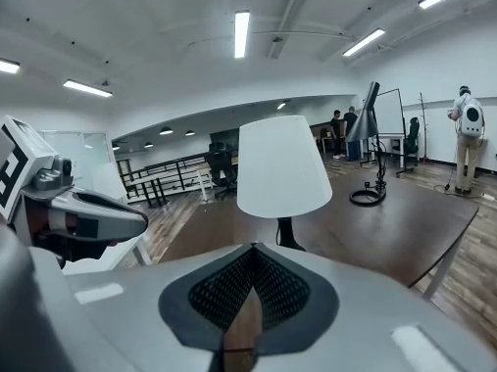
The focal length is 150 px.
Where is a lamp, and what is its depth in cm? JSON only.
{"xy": [283, 164], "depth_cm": 24.9}
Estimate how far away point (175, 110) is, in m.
3.324
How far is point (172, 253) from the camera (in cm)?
45.4
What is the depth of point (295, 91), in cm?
363.0
